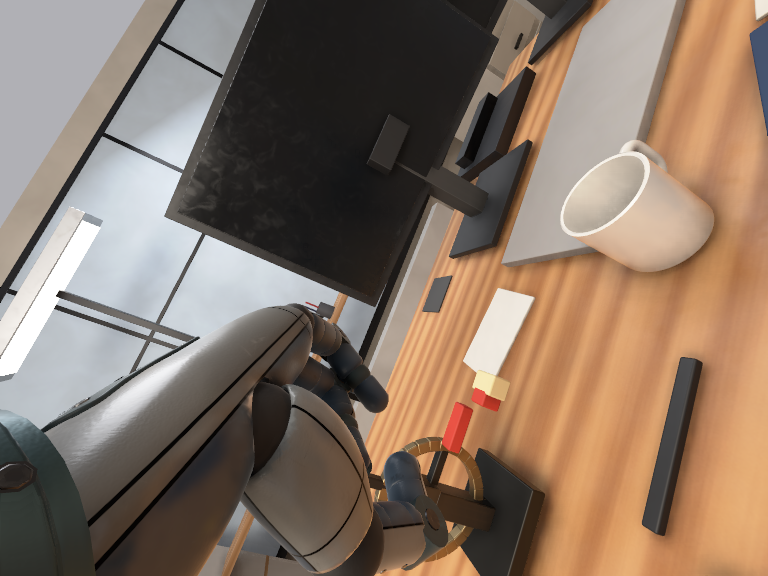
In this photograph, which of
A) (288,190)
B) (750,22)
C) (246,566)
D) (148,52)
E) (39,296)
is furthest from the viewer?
(148,52)

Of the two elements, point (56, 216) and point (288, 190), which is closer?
point (288, 190)

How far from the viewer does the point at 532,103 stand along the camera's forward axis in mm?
764

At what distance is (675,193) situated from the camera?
0.28m

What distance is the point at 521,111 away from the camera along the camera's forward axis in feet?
2.61

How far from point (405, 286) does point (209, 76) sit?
2169mm

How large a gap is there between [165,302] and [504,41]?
271.4 centimetres

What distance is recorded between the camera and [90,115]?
217.0 cm

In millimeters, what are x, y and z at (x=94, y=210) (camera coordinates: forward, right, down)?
(2098, -1954, -523)

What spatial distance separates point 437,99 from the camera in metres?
0.67

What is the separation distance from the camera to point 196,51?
2323mm

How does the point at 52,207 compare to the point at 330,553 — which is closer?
the point at 330,553

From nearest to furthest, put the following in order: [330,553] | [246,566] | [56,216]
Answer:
[330,553] < [246,566] < [56,216]

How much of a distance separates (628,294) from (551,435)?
0.18m

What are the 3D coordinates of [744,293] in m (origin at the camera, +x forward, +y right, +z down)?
(0.252, 0.293, 0.004)

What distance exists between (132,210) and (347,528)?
277.5 cm

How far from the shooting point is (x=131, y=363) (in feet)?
6.92

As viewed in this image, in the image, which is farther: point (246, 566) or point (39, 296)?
point (246, 566)

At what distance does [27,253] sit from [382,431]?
2.64 meters

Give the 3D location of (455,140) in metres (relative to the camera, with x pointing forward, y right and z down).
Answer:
(2.962, 0.681, -1.406)

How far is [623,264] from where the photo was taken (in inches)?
13.38

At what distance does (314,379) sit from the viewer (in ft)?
0.49

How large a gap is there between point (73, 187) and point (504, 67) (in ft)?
9.28
